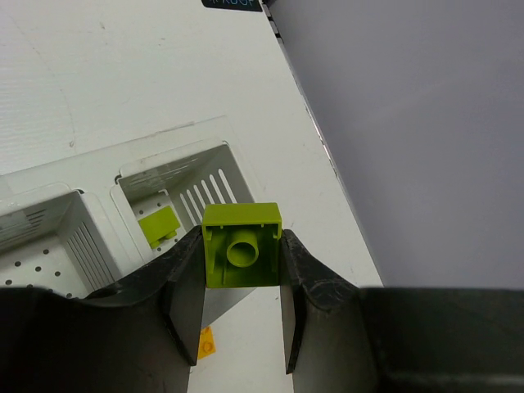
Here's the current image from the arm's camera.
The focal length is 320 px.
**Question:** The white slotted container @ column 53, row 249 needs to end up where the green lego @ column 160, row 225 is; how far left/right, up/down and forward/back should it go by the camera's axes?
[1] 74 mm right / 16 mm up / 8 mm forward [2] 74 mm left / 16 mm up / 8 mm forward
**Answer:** [1]

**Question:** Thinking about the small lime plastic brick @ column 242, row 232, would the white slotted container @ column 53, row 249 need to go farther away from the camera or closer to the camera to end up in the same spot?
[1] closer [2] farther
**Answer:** [1]

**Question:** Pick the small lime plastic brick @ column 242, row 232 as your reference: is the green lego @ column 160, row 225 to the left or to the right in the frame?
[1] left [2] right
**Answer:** [1]

